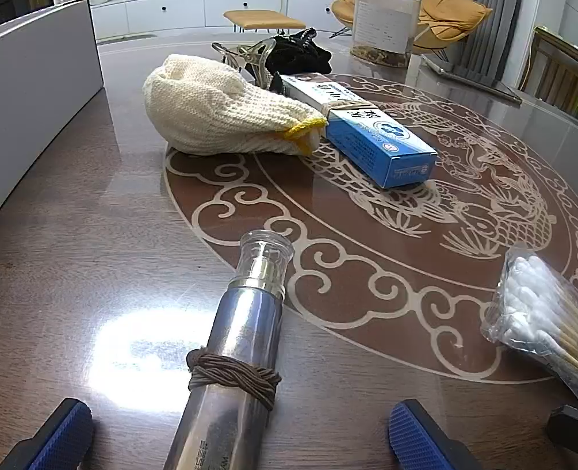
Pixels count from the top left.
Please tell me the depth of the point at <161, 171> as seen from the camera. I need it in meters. 0.199 meters
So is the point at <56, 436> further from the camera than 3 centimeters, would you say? yes
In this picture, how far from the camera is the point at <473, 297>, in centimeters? 15.7 centimeters
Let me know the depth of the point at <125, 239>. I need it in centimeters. 15.8 centimeters
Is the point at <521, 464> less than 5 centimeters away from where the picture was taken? no
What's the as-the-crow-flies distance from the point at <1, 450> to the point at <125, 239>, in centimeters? 11.2 centimeters
